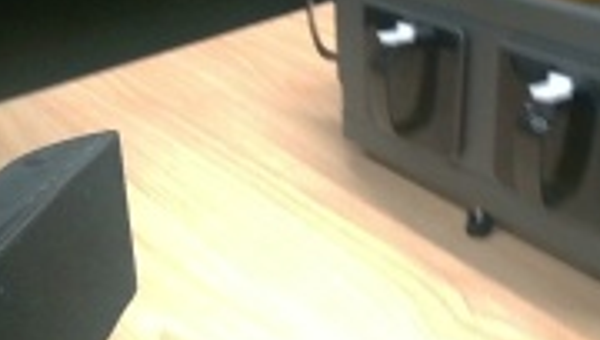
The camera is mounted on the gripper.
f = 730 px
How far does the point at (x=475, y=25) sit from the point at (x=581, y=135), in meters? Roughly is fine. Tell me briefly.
distance from the point at (x=581, y=135) to the point at (x=475, y=25) is roughly 0.09 m
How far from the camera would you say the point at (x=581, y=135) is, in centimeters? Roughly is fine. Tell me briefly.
The depth of the point at (x=581, y=135) is 36 cm.
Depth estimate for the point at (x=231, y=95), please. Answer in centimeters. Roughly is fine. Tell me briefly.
Relative to the camera, the point at (x=231, y=95) sits at a depth of 69 cm.
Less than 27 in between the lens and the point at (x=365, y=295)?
yes
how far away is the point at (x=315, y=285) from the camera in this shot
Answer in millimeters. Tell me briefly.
From the lens, the point at (x=315, y=285) is about 438 mm away.
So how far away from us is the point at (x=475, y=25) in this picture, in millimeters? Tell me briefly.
Measured from the camera, the point at (x=475, y=25) is 396 mm away.
